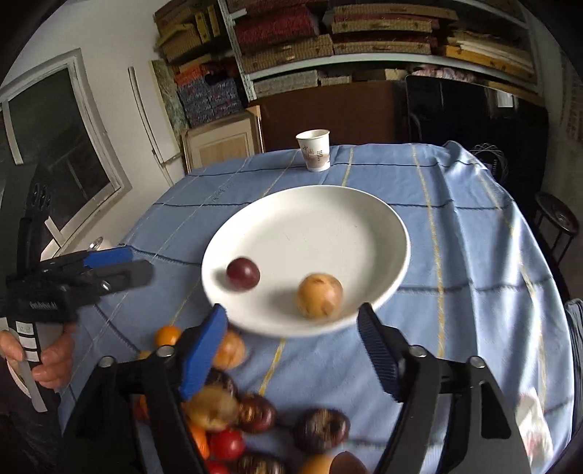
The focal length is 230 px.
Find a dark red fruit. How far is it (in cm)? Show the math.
Position in the image: (243, 275)
Edges: (235, 259), (251, 288)
Size in pixels = √((251 − 235)² + (288 − 259)²) = 33 px
True size ≈ 3.7 cm
Depth = focal length × true size / size in pixels = 230 × 3.7 / 33 = 25.8 cm
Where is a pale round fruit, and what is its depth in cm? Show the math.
Position in the image: (319, 298)
Edges: (296, 295), (342, 295)
Size in pixels = 342 − 296 = 46 px
True size ≈ 4.2 cm
Depth = focal length × true size / size in pixels = 230 × 4.2 / 46 = 21.0 cm
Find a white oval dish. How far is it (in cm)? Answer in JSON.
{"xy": [296, 232], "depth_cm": 32.4}
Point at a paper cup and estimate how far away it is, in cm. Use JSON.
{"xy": [314, 142], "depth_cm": 42.6}
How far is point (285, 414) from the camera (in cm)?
15.7
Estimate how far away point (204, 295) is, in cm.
27.9
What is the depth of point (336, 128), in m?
1.117
